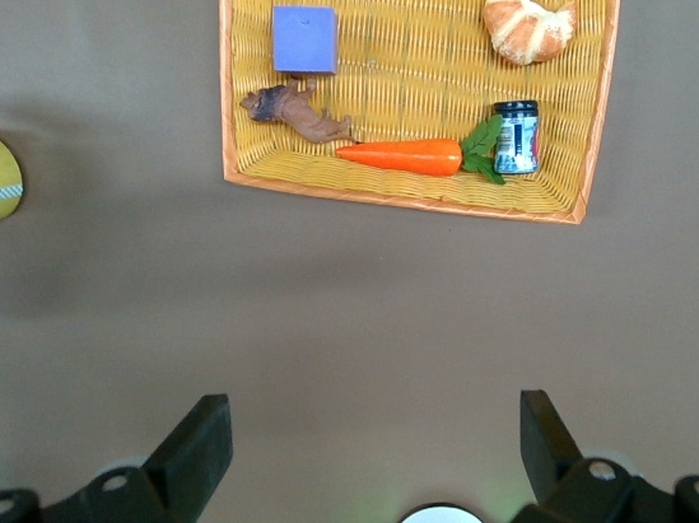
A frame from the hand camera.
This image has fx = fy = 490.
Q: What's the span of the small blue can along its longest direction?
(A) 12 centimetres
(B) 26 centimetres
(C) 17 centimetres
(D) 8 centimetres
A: D
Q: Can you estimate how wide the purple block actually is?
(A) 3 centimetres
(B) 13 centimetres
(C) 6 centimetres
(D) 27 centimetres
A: C
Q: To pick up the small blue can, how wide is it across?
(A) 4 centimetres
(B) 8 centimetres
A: A
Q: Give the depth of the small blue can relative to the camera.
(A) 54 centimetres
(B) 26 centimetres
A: A
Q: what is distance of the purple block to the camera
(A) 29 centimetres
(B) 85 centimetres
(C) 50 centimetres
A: C
